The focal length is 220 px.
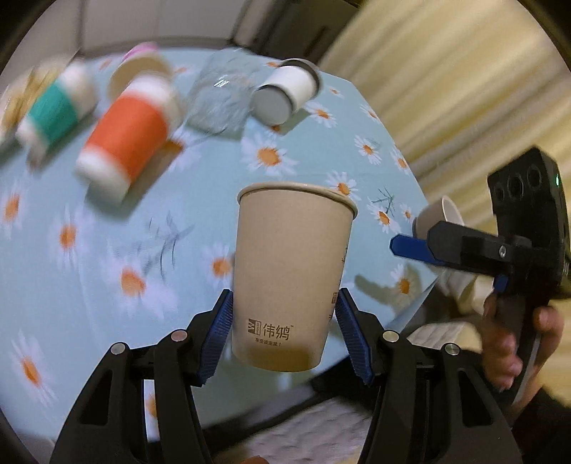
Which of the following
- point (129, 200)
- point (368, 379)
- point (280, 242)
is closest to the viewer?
point (368, 379)

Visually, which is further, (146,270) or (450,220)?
(450,220)

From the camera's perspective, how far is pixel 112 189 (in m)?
0.126

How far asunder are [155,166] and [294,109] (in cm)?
17.1

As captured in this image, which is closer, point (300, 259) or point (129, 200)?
point (300, 259)

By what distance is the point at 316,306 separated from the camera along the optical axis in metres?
0.098

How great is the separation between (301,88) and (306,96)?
1.6cm

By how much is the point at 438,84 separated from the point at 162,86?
97.9 centimetres

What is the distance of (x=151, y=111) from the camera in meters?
0.123

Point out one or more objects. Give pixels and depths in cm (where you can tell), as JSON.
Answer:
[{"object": "orange cup", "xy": [130, 137], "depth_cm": 11.7}, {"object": "glass", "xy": [223, 96]}, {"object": "green cup", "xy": [57, 107]}, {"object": "brown paper cup", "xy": [291, 275], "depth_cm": 9.5}, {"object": "table", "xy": [89, 250]}, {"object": "white cup", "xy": [286, 93], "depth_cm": 21.3}]

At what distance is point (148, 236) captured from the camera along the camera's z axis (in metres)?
0.152

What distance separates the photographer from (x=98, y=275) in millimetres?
123

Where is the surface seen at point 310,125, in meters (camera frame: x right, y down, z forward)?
(0.036, -0.167, 0.294)

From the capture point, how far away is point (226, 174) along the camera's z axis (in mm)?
204

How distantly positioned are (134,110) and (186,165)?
80mm

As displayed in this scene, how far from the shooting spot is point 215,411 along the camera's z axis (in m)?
0.126

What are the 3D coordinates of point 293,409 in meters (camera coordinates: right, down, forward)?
(0.017, 0.438, 0.444)

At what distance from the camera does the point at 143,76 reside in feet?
0.388
